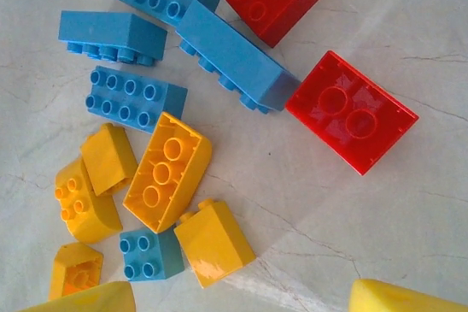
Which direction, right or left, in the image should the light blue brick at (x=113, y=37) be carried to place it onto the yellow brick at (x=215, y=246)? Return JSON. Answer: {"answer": "right"}
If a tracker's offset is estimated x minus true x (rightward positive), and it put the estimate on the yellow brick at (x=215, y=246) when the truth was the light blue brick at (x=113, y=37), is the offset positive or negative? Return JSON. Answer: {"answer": "positive"}
